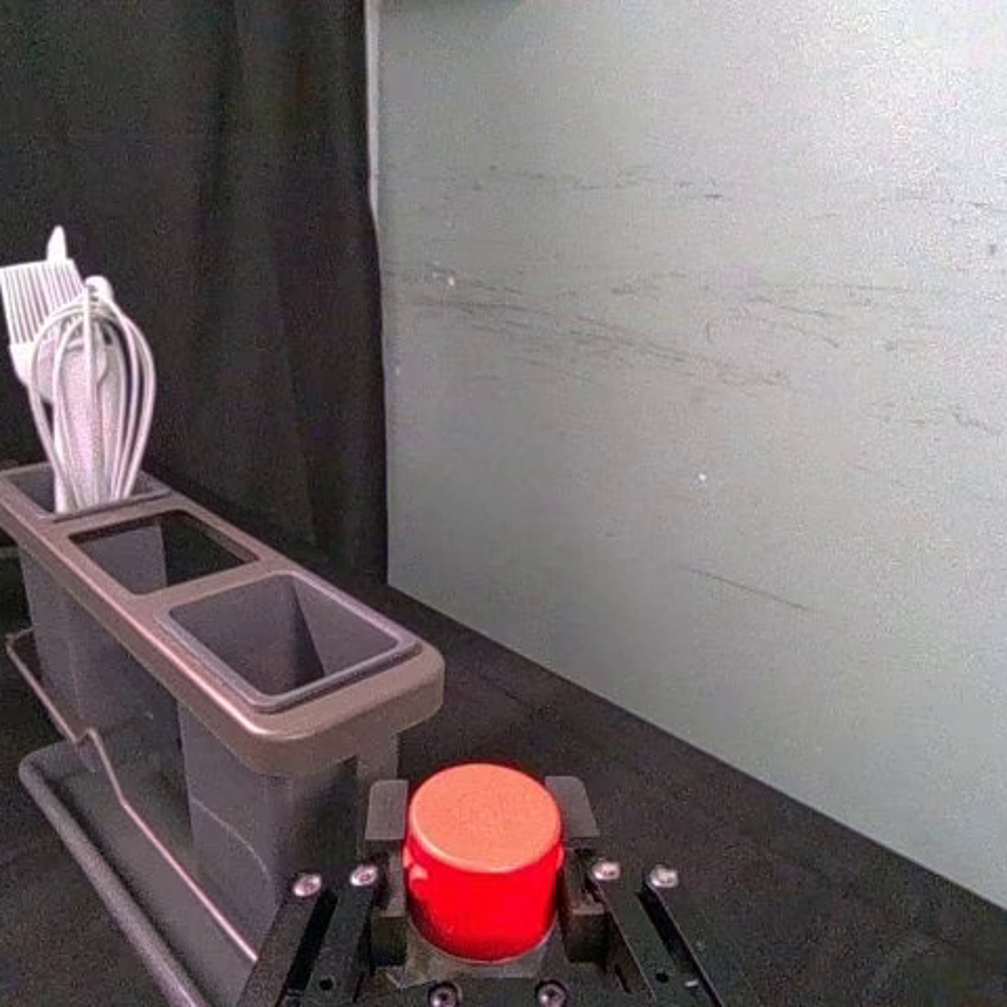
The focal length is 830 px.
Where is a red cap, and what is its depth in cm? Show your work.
Position in the image: (485, 856)
Edge pixels: (403, 863), (563, 863)
Size in pixels = 563 - 403 = 160 px
Actual size ≈ 2.7 cm
Depth = focal length * actual size / size in pixels = 830 * 2.7 / 160 = 14.0 cm
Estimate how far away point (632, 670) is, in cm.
84.3
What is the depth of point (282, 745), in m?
0.19
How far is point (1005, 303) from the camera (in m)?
0.54
